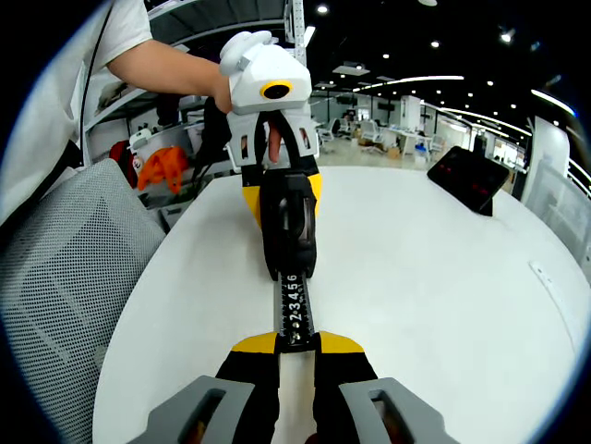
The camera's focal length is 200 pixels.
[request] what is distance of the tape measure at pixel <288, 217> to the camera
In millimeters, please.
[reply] Roughly 151 millimeters.
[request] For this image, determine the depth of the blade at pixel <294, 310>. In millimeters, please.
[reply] Roughly 131 millimeters.
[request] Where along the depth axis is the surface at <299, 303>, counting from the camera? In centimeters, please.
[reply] Roughly 13.5 centimeters.
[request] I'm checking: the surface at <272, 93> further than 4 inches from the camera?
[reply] Yep.
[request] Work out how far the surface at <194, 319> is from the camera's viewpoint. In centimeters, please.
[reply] Roughly 13.7 centimeters.
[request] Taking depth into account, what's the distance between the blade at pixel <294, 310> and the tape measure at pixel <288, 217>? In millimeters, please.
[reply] Roughly 69 millimeters.
